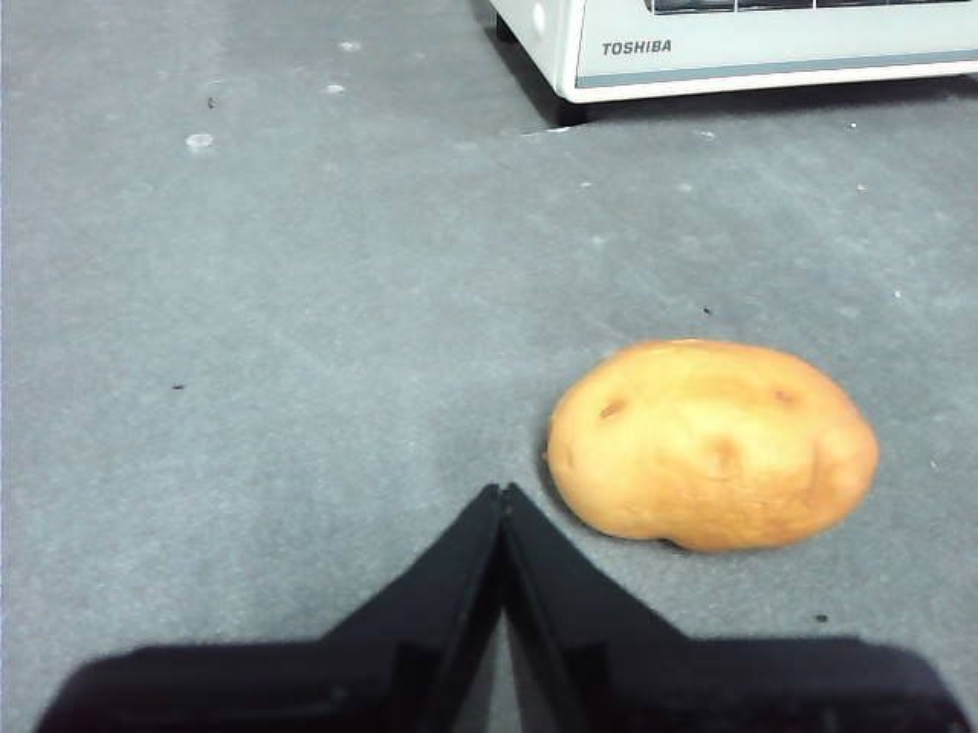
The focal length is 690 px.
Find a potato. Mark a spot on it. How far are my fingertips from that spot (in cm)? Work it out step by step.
Where the fingertips would meet: pixel (505, 533), depth ≈ 12.3 cm
Potato: pixel (711, 443), depth ≈ 18.9 cm
Forward = object depth - fingertip depth = 18.9 - 12.3 = 6.6 cm
Right of the fingertips ≈ 5.6 cm
Down from the fingertips ≈ -0.9 cm
Straight-line distance = sqrt(forward^2 + right^2 + down^2) = sqrt(6.6^2 + 5.6^2 + (-0.9)^2) = 8.7 cm
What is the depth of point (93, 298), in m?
0.29
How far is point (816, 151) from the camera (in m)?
0.41
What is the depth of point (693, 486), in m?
0.19
